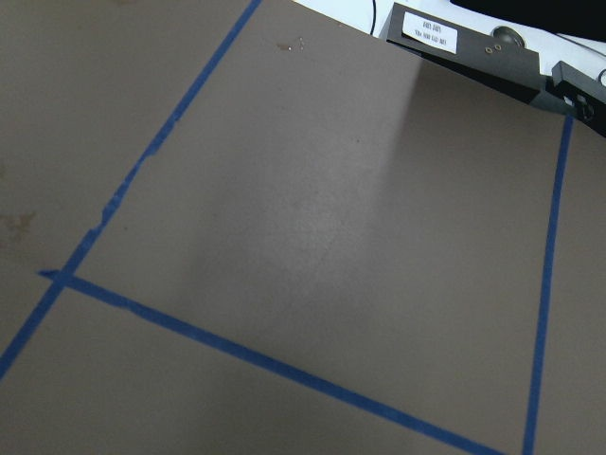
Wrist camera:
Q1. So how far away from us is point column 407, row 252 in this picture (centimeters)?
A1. approximately 41.3 cm

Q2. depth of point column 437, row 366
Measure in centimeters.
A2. approximately 37.3 cm

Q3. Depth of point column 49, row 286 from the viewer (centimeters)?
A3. approximately 33.6 cm

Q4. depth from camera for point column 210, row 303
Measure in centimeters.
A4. approximately 35.5 cm

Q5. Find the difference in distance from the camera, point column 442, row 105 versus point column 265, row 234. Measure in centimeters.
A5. approximately 11.2 cm

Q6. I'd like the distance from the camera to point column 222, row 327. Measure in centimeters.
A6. approximately 34.9 cm

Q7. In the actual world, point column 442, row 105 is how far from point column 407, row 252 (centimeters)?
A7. approximately 19.6 cm

